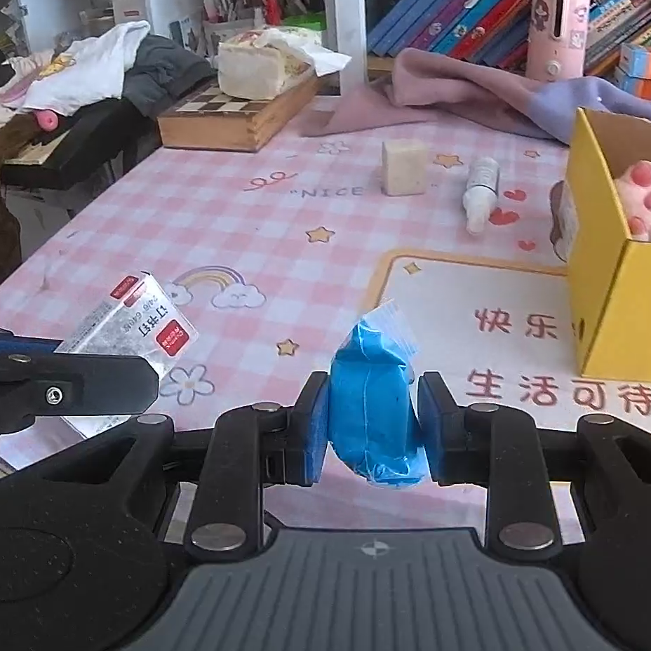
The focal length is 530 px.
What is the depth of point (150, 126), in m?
0.81
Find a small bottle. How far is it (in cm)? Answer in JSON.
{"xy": [478, 194], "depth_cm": 48.7}
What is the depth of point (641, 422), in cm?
30.9
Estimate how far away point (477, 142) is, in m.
0.65
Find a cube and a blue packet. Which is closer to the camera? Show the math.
Cube: at (404, 166), depth ≈ 52.6 cm
Blue packet: at (376, 403), depth ≈ 13.5 cm
Compare the depths: 13.5 < 52.6
Closer to the camera: blue packet
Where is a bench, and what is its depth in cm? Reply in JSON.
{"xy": [264, 242], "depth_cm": 48.3}
